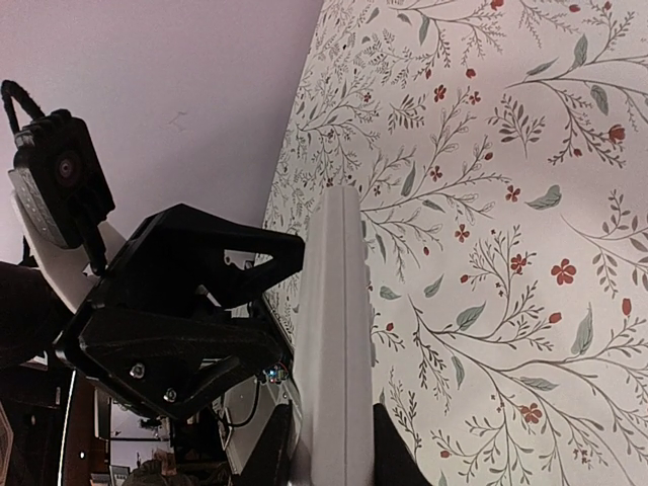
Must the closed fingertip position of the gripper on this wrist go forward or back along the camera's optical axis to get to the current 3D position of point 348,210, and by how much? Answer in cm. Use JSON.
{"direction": "forward", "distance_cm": 3.0}

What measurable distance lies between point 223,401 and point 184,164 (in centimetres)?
65.3

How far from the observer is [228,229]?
6.19 inches

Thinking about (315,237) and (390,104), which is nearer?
(315,237)

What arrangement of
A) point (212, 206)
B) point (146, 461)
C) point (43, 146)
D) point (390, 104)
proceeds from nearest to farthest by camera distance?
point (43, 146) → point (390, 104) → point (212, 206) → point (146, 461)

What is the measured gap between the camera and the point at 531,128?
0.682 feet

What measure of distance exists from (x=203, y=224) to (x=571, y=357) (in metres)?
0.225

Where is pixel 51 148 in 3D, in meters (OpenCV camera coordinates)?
(-0.107, -0.036, 0.102)

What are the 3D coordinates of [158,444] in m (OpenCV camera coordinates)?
(-1.809, 2.200, 2.996)

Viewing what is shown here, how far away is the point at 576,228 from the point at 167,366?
0.237 m

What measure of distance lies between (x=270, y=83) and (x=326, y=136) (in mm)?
250

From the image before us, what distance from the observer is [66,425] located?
130.56 inches

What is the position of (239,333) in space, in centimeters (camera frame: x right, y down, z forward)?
(-3.0, 3.2, 11.5)

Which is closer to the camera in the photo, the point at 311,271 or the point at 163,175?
the point at 311,271

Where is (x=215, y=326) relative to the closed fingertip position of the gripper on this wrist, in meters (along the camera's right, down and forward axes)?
(-0.041, -0.022, 0.024)

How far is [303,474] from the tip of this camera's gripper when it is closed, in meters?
0.030

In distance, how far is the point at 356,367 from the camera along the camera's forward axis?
3.11 inches

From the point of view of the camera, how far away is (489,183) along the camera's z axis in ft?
0.788

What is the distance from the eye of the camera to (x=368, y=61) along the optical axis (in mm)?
408

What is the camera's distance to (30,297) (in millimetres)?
149

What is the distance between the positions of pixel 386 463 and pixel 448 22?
360 millimetres

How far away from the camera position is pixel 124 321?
0.117m

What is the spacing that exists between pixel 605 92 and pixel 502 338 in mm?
181

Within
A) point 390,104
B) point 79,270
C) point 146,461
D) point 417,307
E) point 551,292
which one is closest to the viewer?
point 79,270

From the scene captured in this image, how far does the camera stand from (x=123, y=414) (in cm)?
327.0

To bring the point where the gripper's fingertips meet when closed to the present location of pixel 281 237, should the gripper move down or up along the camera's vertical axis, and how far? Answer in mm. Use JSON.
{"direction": "up", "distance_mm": 54}
